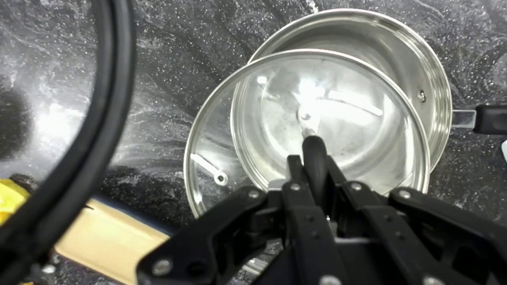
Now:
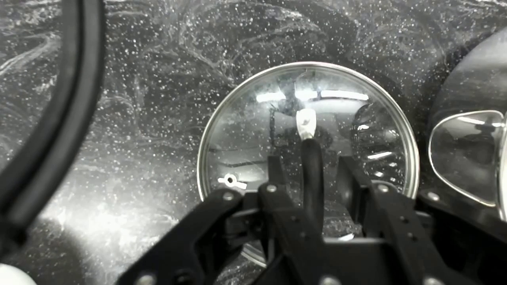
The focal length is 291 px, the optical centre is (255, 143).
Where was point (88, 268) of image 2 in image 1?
[25, 119]
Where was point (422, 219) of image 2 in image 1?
on the gripper
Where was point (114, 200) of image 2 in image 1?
[52, 76]
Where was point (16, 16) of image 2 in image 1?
out of view
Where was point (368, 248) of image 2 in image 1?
on the gripper
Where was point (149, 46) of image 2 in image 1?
out of view
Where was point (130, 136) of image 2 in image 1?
[73, 34]
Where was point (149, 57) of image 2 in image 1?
out of view
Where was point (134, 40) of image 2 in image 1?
out of view
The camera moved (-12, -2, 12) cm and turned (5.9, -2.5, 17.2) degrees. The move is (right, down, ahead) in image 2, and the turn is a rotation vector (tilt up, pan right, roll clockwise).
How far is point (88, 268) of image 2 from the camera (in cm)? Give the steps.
Same point in image 1: (25, 119)
Lens distortion: small
Without the rotation = (25, 119) rotated by (-5.9, 2.5, -17.2) degrees = (50, 214)
Disparity in y = 214 - 268 = -54 px
Pixels from centre = 214 - 143 = 71 px
Depth = (focal length · move down - pixels from centre · move ahead) / disparity = (291 · (-2) - 71 · 12) / (-54) = (-582 - 852) / (-54) = -1434 / (-54) = 26.6 cm
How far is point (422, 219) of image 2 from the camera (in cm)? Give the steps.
Same point in image 1: it moves with the camera, so can't triangulate
Estimated depth ≈ 10.9 cm
